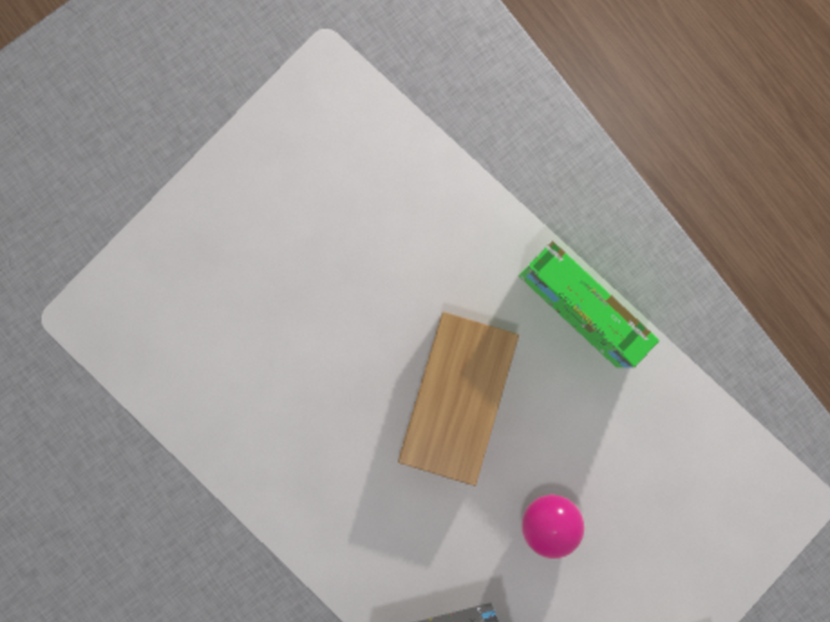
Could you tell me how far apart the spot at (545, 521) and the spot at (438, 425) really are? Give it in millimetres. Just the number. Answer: 96
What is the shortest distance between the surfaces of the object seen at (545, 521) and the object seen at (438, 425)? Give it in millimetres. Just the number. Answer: 38
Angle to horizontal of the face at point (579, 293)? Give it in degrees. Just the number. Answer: 0
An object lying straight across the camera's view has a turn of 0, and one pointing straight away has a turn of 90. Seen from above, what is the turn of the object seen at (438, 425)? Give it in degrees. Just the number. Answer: 73
